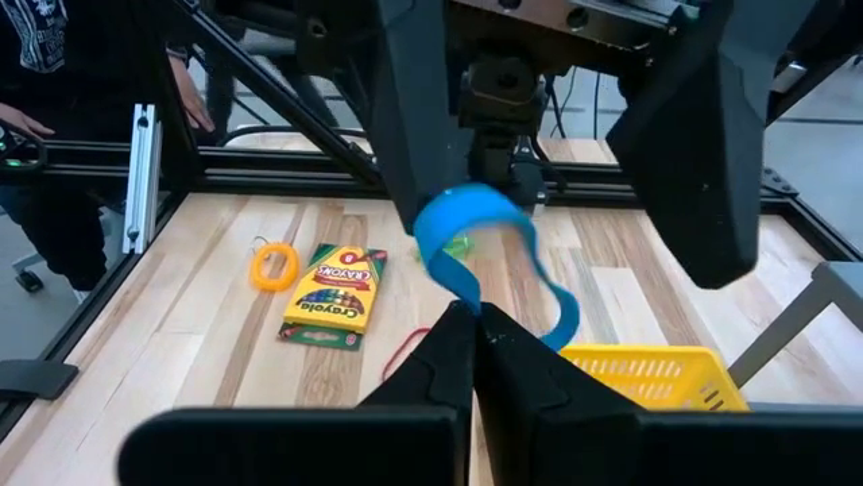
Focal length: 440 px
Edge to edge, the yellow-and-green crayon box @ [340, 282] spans 7.2 cm.
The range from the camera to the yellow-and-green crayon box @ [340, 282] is 40.2 cm.
